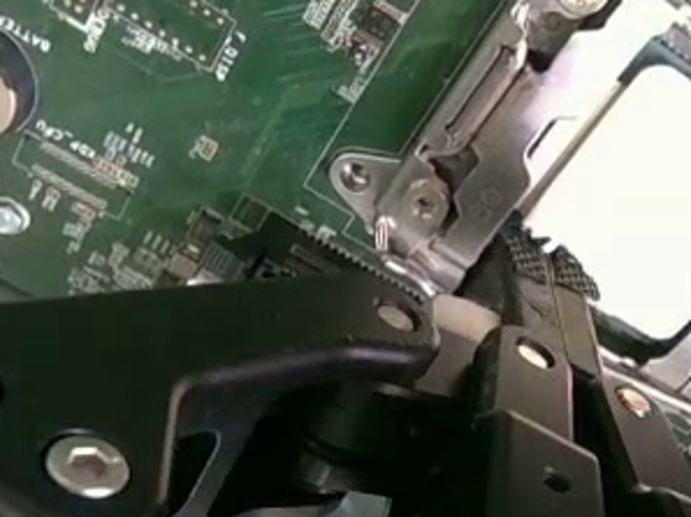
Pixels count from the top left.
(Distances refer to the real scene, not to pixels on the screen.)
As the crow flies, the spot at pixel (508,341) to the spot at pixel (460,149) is 5 cm.
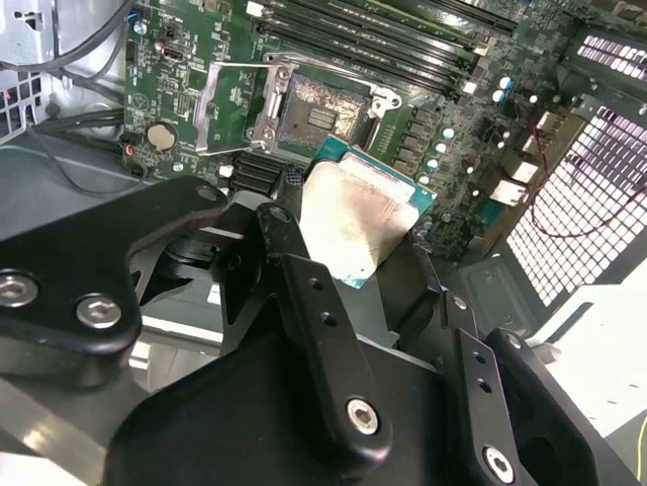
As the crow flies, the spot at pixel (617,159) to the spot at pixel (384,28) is 16 cm.
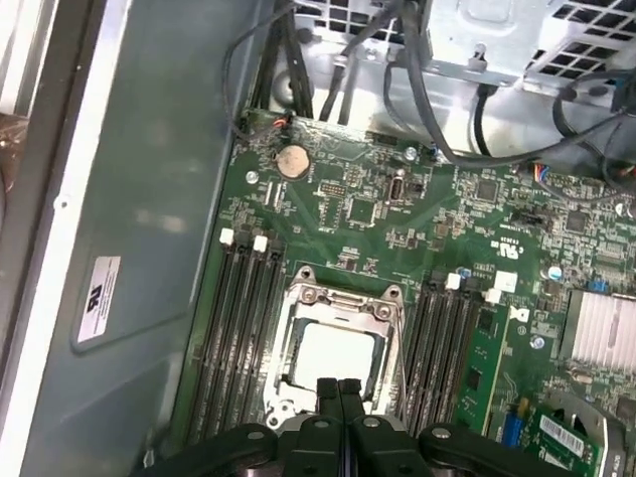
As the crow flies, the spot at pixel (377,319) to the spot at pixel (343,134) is 12 cm.
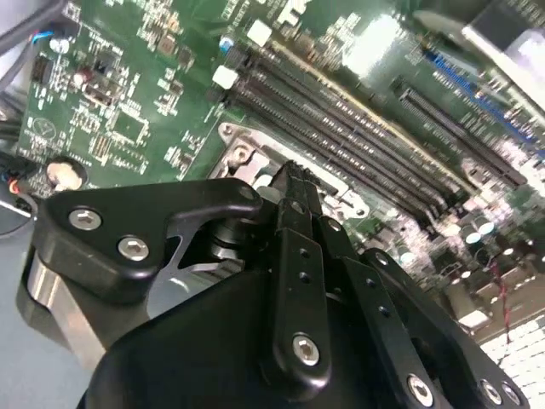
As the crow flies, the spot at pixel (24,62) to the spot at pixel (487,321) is 32 cm.
